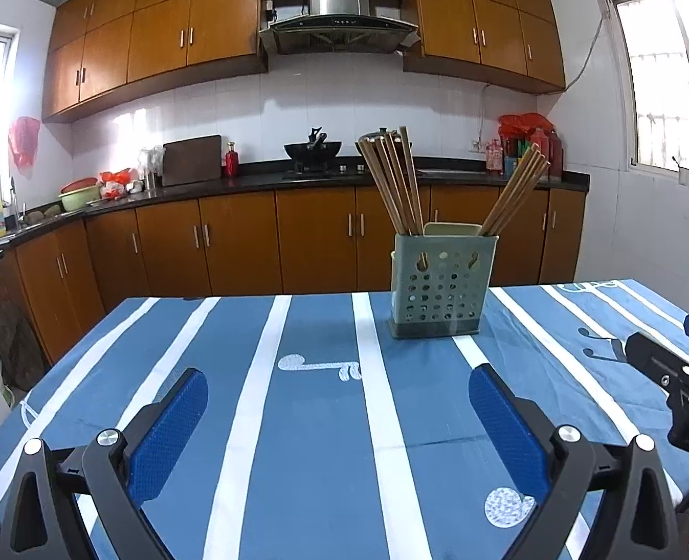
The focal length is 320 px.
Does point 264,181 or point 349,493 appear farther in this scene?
point 264,181

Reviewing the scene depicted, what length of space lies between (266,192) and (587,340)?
133.9 cm

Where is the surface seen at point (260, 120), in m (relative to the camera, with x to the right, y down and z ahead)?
(-0.521, -0.992, 1.740)

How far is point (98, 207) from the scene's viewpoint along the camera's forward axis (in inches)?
51.84

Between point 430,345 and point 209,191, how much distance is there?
4.301 feet

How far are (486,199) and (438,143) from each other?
0.635 m

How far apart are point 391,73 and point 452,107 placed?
1.544 ft

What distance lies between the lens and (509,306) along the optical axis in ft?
1.590

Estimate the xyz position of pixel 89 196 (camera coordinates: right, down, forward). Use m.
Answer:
(-1.635, -0.537, 1.484)

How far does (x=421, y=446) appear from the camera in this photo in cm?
24.3

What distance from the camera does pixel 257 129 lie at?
1.758 meters

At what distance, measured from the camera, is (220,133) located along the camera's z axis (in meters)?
1.735

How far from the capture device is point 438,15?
50.16 inches

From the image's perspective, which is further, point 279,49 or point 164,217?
point 279,49

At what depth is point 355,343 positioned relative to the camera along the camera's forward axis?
1.321 ft

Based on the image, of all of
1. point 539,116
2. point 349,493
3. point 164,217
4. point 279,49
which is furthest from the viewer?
point 539,116

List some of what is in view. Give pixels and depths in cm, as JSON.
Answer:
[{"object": "chopstick holder", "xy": [440, 287], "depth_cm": 38.5}, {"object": "tabletop", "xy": [309, 457], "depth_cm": 23.6}]

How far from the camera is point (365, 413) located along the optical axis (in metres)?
0.285
